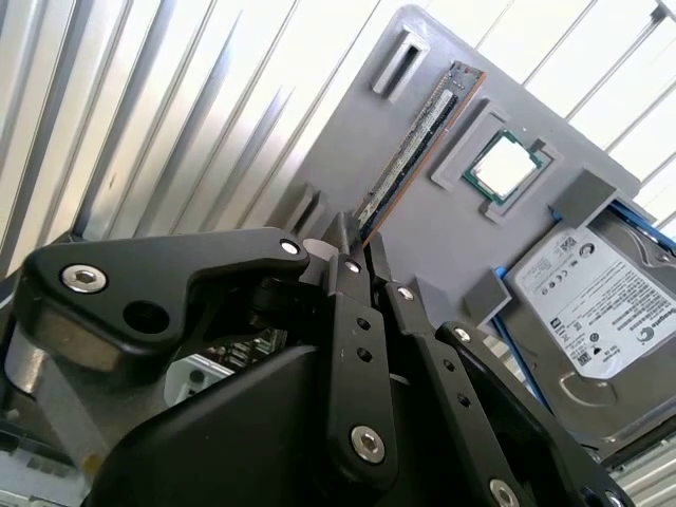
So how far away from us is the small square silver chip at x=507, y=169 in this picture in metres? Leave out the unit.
0.267
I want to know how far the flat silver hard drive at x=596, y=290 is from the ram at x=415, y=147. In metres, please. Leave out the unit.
0.171
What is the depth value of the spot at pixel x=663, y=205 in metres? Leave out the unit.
0.296
